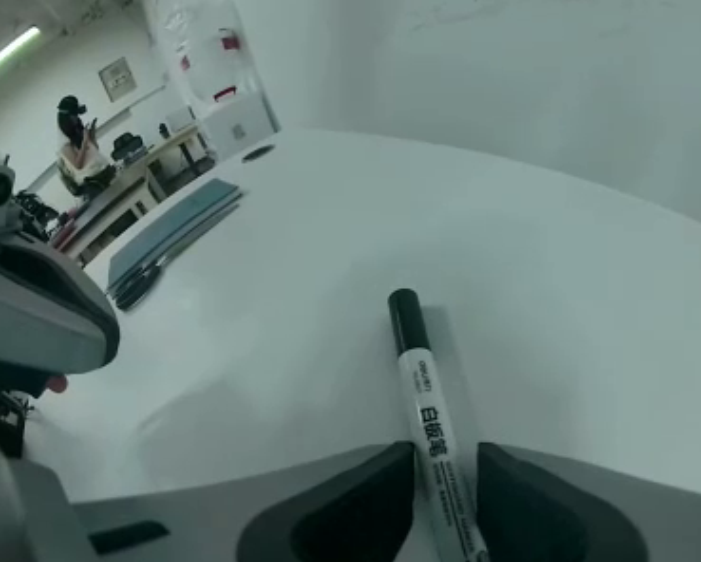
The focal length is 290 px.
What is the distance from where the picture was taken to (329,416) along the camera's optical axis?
13.4cm

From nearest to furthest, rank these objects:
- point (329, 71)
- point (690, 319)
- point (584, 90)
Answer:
point (690, 319) → point (584, 90) → point (329, 71)

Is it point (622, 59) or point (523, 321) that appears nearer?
point (523, 321)

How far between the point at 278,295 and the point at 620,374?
0.708ft

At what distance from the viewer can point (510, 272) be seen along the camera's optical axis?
15.3cm

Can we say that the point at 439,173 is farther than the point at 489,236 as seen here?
Yes

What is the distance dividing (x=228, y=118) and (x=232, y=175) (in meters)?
0.943

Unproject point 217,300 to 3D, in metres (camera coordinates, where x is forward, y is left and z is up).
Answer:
(0.240, 0.110, -0.015)

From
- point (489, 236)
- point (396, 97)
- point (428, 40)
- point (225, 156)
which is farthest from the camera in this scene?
point (225, 156)

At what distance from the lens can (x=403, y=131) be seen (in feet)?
2.050

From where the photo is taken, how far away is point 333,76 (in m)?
0.735

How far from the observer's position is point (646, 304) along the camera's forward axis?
10.0 centimetres

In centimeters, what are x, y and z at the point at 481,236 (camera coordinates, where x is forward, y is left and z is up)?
(18.3, -8.9, 3.2)

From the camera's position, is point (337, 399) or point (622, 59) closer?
point (337, 399)

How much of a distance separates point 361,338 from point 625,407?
0.450 ft

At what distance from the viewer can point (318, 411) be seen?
13.9 centimetres

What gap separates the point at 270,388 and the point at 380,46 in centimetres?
67.9

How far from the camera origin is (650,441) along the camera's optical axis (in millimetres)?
63

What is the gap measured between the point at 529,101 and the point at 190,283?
49.6cm

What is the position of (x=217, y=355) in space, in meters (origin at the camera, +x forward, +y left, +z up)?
(0.194, 0.091, -0.049)

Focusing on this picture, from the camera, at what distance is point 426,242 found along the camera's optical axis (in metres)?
0.199

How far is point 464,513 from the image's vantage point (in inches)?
3.32

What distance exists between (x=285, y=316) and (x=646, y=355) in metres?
0.211
